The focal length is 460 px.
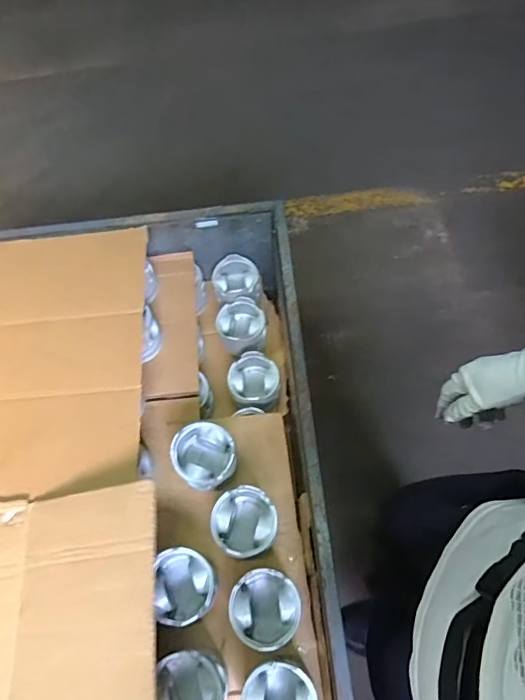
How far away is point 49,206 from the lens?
2119 millimetres

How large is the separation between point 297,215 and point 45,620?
1.471 meters

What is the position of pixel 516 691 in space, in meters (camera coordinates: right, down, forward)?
(0.163, 0.219, 0.283)

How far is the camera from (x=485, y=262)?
1.588 meters

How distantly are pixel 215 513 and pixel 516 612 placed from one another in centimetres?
41.0

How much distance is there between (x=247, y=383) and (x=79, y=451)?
1.058ft

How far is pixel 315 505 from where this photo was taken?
2.055 feet

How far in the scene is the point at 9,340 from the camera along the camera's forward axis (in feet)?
2.433

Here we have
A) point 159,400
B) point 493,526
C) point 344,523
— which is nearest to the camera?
point 493,526

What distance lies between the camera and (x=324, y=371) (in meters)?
1.431

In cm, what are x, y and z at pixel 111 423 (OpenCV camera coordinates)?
(-22.7, 11.2, 68.2)

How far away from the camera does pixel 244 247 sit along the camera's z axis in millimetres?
940

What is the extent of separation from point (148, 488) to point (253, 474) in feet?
0.658

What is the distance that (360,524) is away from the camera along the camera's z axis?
119.2 cm

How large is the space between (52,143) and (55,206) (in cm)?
26.6

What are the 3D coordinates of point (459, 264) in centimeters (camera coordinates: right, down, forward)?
(66.6, -28.5, 159.3)

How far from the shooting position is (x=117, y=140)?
2232 mm

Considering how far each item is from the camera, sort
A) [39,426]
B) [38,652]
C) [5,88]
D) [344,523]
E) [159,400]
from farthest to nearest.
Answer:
[5,88] > [344,523] > [159,400] > [39,426] > [38,652]

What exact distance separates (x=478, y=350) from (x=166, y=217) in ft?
3.553

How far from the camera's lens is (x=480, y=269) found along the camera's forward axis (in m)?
1.577

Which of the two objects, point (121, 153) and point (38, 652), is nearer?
point (38, 652)

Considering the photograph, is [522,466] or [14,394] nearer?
[14,394]

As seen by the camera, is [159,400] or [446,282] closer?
[159,400]
